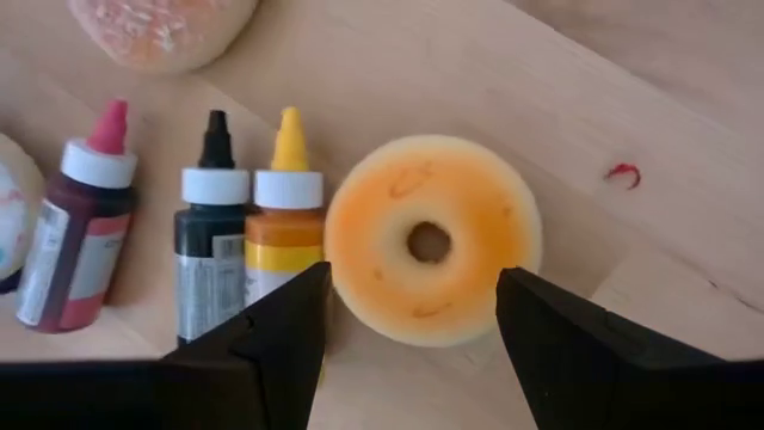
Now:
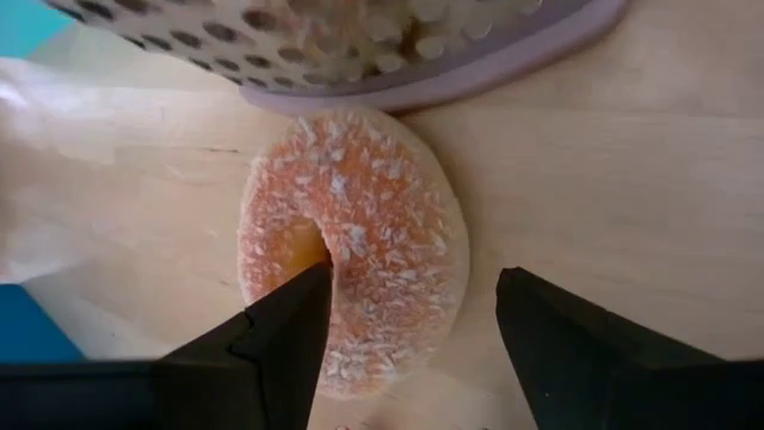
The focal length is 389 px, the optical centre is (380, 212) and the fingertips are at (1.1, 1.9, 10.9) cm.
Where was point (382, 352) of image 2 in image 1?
[163, 19]
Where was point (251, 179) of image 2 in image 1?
out of view
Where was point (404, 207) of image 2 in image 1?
out of view
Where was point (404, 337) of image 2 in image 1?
[182, 13]
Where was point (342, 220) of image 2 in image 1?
out of view
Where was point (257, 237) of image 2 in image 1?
out of view
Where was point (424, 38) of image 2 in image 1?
out of view
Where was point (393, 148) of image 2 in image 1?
out of view
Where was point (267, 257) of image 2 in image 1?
out of view
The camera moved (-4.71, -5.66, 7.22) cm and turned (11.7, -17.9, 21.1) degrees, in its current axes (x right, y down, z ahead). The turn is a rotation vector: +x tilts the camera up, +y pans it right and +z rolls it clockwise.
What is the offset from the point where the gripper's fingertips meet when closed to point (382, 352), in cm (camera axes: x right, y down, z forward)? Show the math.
Same point in image 1: (163, 19)
Lens distortion: small
Corrected for the turn = (163, 19) rotated by (-11.7, 17.9, -21.1) degrees = (277, 179)
Disparity in y = 179 - 352 = -173 px
Pixels from centre = 179 - 212 = -33 px
Depth = (focal length * move down - pixels from centre * move ahead) / disparity = (389 * (-5.66) - (-33) * 7.22) / (-173) = (-2201.74 - (-238.26)) / (-173) = -1963.48 / (-173) = 11.3 cm
Right of the camera = (x - centre x) * depth / focal length = (382 - 380) * 11.3 / 389 = 0.1 cm
Down from the camera = (y - centre y) * depth / focal length = (352 - 212) * 11.3 / 389 = 4.1 cm
Offset = (right, down, depth) - fingertips = (0.1, 4.1, 11.3) - (1.1, 1.9, 10.9) = (-1.0, 2.2, 0.4) cm
Would the fingertips close on that exact spot? no
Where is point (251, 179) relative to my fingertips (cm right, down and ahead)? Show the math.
Same point in image 1: out of view, so can't triangulate
Depth: about 13.2 cm
Right of the camera = (x - centre x) * depth / focal length = (251 - 380) * 13.2 / 389 = -4.4 cm
Down from the camera = (y - centre y) * depth / focal length = (179 - 212) * 13.2 / 389 = -1.1 cm
Offset = (right, down, depth) - fingertips = (-4.4, -1.1, 13.2) - (1.1, 1.9, 10.9) = (-5.5, -3.0, 2.3) cm
Would the fingertips close on that exact spot? no
